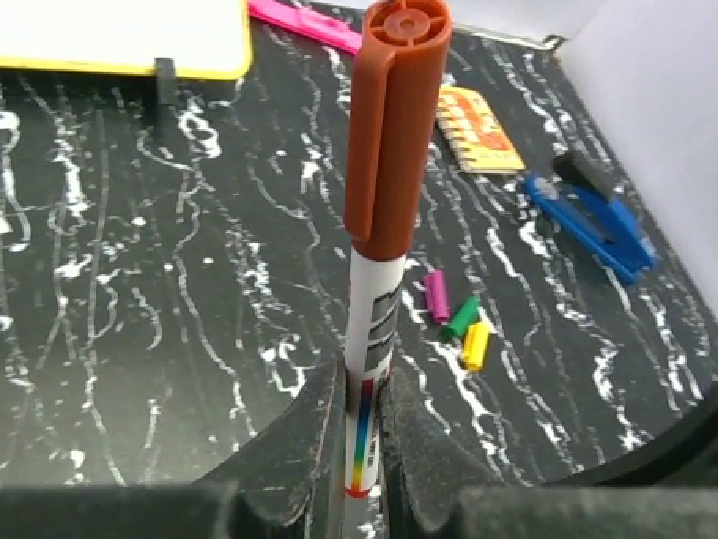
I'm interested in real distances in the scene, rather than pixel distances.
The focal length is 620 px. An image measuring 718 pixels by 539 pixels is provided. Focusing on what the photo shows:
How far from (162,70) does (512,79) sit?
453 mm

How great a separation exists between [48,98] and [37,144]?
0.040 meters

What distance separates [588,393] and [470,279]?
13.8cm

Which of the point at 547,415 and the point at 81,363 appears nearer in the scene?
the point at 81,363

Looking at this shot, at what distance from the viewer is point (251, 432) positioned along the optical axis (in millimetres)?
353

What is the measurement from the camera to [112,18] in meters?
0.415

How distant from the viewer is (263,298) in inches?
16.04

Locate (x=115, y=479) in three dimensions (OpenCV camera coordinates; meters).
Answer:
(-0.122, 0.106, 0.306)

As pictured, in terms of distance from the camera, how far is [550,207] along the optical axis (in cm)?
61.9

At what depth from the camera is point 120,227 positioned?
385 mm

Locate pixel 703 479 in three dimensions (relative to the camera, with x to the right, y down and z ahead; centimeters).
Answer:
(10.0, 6.1, 17.2)

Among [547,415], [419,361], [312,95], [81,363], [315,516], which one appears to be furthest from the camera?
[312,95]

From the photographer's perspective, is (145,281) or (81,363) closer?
(81,363)

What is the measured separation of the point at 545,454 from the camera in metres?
0.450

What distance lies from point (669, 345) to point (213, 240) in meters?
0.460

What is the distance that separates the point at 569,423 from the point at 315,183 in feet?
0.902

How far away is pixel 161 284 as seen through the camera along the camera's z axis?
0.378 metres

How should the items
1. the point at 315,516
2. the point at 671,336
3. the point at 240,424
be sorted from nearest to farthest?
the point at 315,516, the point at 240,424, the point at 671,336

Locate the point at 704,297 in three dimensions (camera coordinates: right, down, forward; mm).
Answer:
(393, 31, 690)

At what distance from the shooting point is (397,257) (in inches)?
4.41

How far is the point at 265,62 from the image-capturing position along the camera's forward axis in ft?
1.768

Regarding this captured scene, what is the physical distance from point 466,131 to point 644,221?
0.263 m

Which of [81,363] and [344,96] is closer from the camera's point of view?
[81,363]
